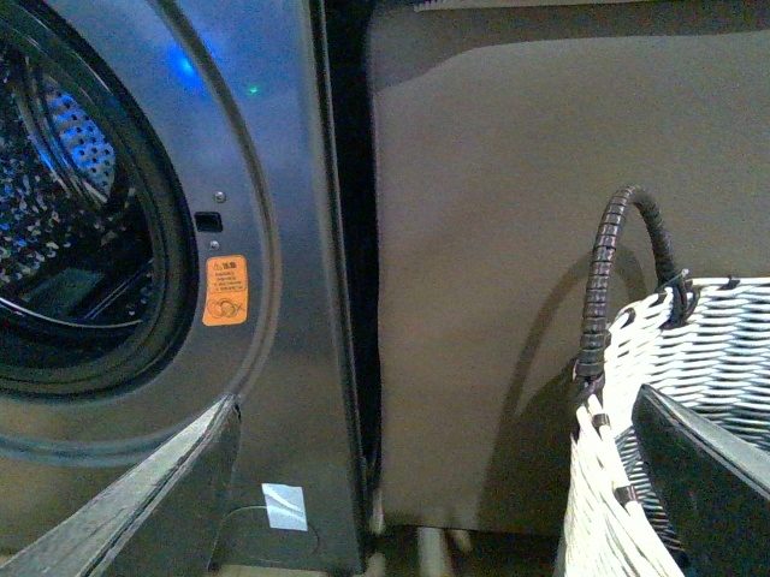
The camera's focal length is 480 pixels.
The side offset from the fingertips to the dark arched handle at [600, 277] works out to 91 millimeters to the right.
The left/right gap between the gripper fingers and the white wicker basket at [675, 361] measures 206 millimeters to the right.
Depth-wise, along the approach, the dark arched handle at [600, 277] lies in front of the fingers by 120 millimeters.
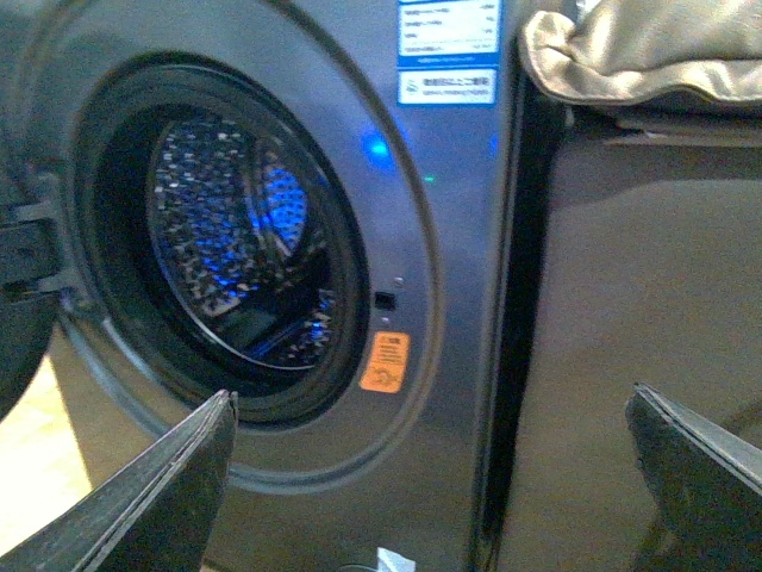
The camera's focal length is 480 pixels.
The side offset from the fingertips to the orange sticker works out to 5 millimeters to the left.
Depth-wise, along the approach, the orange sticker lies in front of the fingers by 246 millimeters.
